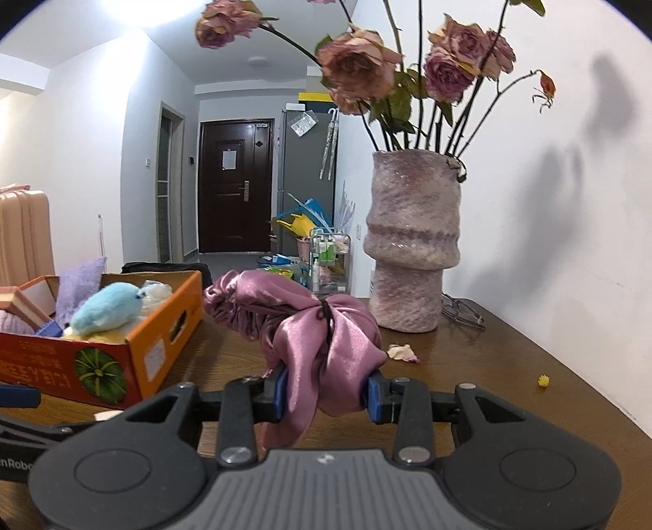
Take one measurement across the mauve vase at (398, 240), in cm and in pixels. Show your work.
Physical size ≈ 12.5 cm
Edges: (364, 240), (457, 242)
Apparent size = sqrt((457 - 364)^2 + (242 - 240)^2) = 93 px
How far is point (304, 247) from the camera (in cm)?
251.1
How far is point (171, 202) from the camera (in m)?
3.472
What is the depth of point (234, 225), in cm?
444.3
